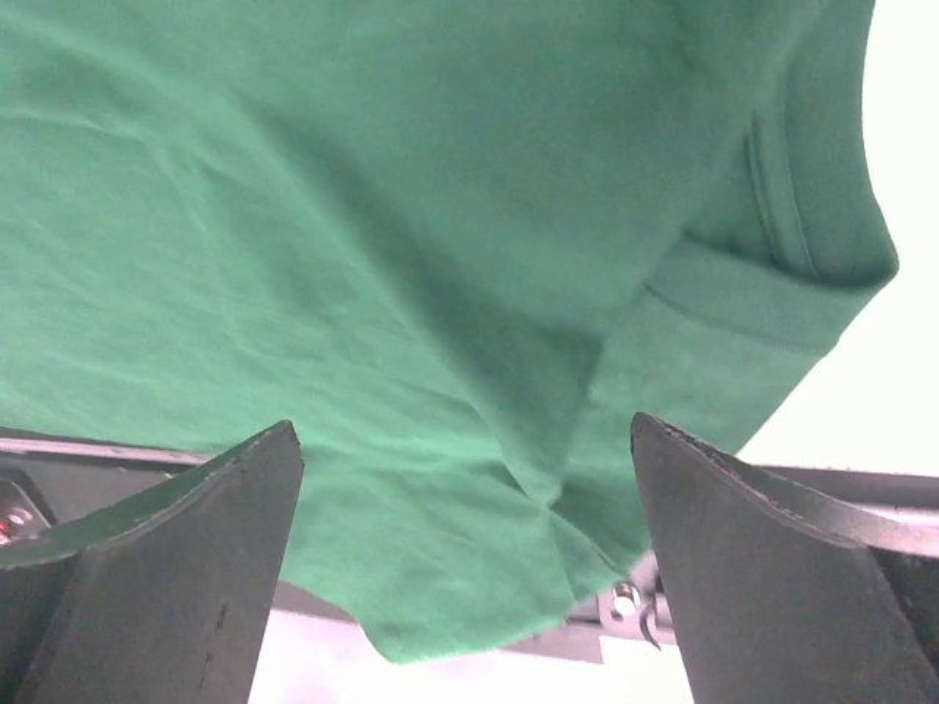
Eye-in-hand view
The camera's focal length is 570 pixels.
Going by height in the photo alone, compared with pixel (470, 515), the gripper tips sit higher.
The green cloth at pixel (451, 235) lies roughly 95 mm from the fingertips.
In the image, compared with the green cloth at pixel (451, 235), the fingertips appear lower.
